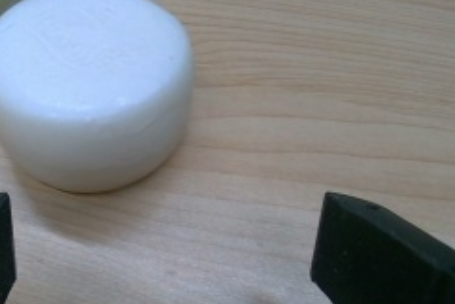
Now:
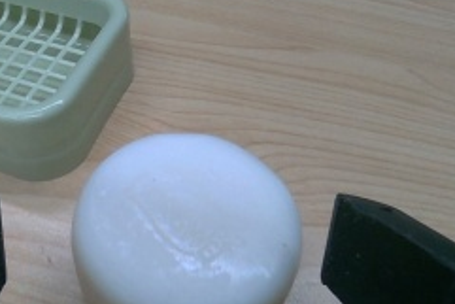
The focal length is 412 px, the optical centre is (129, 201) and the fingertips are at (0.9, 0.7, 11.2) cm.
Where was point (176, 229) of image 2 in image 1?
[71, 53]
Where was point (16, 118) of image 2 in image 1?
out of view
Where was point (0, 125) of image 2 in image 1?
out of view
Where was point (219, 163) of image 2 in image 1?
[115, 2]
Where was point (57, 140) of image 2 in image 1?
out of view
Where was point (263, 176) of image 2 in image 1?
[156, 11]
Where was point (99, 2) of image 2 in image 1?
out of view
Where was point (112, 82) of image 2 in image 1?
out of view
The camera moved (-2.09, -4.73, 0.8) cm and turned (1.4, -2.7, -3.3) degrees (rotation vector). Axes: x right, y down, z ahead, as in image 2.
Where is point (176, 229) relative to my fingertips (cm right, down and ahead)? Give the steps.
In image 1: (71, 53)
Lens distortion: small
With the camera's turn undone = (71, 53) rotated by (-1.4, 2.7, 3.3) degrees = (99, 62)
Disparity in y = 62 - 229 = -167 px
Pixels from centre = 62 - 201 = -139 px
Depth = (focal length · move down - pixels from centre · move ahead) / disparity = (412 · (-4.73) - (-139) · 0.8) / (-167) = (-1948.76 - (-111.2)) / (-167) = -1837.56 / (-167) = 11.0 cm
Right of the camera = (x - centre x) · depth / focal length = (176 - 129) · 11.0 / 412 = 1.3 cm
Down from the camera = (y - centre y) · depth / focal length = (229 - 201) · 11.0 / 412 = 0.7 cm
Offset = (right, down, depth) - fingertips = (1.3, 0.7, 11.0) - (0.9, 0.7, 11.2) = (0.4, 0.0, -0.2) cm
If I closed now, would that point be between the fingertips? yes
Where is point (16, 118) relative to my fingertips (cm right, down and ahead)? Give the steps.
In image 1: out of view, so can't triangulate
Estimated depth ≈ 14.0 cm
Right of the camera = (x - centre x) · depth / focal length = (16 - 129) · 14.0 / 412 = -3.8 cm
Down from the camera = (y - centre y) · depth / focal length = (118 - 201) · 14.0 / 412 = -2.8 cm
Offset = (right, down, depth) - fingertips = (-3.8, -2.8, 14.0) - (0.9, 0.7, 11.2) = (-4.7, -3.5, 2.8) cm
If I closed now, would that point be between the fingertips? no
